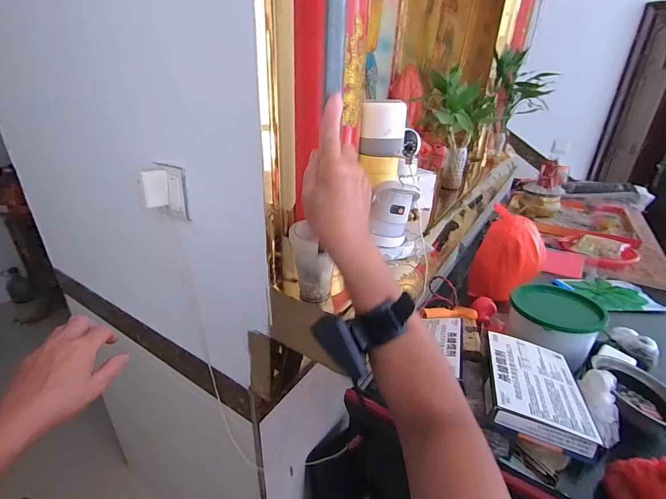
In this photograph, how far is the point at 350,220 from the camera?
1.070 feet

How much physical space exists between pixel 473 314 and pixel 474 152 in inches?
45.42

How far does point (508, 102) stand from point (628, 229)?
68.4 centimetres

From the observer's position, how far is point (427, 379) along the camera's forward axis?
1.055 ft

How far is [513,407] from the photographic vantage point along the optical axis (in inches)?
15.28

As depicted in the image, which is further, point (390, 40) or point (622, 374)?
point (390, 40)

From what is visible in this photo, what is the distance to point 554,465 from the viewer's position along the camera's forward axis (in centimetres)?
40.4

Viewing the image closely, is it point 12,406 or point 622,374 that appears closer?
point 12,406

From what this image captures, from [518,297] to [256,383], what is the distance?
49.6 cm

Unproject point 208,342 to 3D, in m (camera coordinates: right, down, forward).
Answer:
(-0.248, 0.186, 0.659)

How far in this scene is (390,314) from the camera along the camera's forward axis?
0.327 meters

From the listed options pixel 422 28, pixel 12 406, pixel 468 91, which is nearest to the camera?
pixel 12 406

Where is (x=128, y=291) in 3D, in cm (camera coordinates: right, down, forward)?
(-51.5, 10.6, 83.3)

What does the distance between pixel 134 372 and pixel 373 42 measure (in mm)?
1701

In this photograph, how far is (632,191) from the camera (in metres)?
1.253

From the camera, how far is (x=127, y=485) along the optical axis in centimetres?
137.2

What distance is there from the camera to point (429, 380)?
32.1 centimetres

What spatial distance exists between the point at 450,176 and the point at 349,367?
0.836m

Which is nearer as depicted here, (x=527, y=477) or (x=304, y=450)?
(x=527, y=477)

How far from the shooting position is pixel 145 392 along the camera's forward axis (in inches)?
54.90

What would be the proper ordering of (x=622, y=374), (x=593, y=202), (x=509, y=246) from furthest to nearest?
1. (x=593, y=202)
2. (x=509, y=246)
3. (x=622, y=374)

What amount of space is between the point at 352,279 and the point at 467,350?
0.323 metres

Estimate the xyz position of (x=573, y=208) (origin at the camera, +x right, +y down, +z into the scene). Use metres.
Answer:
(0.907, -0.156, 1.246)
